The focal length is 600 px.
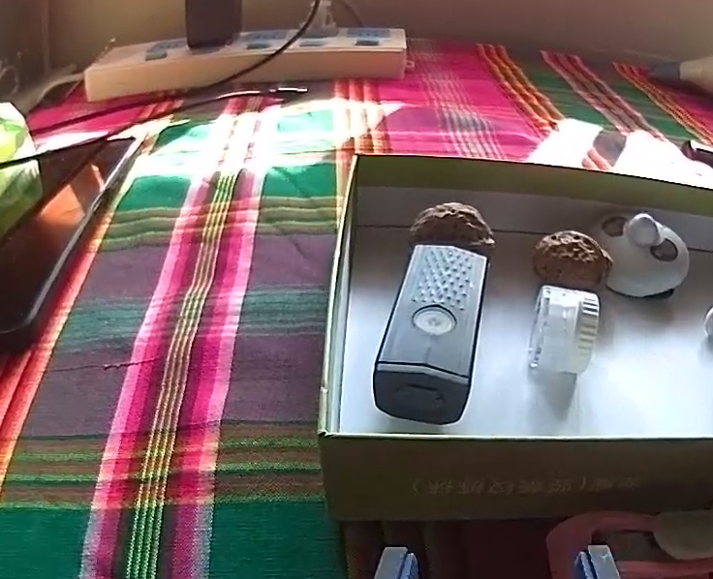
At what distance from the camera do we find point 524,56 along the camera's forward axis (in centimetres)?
52.6

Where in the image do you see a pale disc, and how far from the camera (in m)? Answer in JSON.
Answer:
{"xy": [695, 539], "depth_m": 0.118}

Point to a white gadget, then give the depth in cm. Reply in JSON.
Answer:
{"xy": [643, 254], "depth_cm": 21.9}

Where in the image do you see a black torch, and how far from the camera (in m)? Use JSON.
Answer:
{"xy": [433, 336], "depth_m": 0.170}

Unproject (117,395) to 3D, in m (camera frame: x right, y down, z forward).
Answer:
(-0.082, 0.031, 0.189)

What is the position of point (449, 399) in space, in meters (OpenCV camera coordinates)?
(0.025, 0.030, 0.162)

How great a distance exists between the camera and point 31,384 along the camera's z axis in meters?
0.194

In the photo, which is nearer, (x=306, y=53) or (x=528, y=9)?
(x=306, y=53)

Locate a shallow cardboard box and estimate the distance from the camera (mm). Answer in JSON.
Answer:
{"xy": [593, 486], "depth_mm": 134}

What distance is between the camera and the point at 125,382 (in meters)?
0.193

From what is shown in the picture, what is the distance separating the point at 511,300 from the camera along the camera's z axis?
22.0 centimetres

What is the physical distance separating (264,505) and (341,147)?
0.221 metres

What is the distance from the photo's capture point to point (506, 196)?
24.6 cm

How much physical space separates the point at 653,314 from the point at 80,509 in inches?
8.47

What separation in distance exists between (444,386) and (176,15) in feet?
1.767

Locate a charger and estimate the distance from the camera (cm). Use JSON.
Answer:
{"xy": [214, 6], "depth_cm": 42.1}

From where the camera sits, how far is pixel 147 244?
0.258 meters

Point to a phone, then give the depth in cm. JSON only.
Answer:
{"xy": [12, 268], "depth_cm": 24.2}

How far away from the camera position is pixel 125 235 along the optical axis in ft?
0.873

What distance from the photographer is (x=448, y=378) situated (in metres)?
0.159

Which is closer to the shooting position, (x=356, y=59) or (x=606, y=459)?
(x=606, y=459)

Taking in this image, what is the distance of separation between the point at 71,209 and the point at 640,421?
27.2 centimetres

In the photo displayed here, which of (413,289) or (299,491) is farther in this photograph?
(413,289)
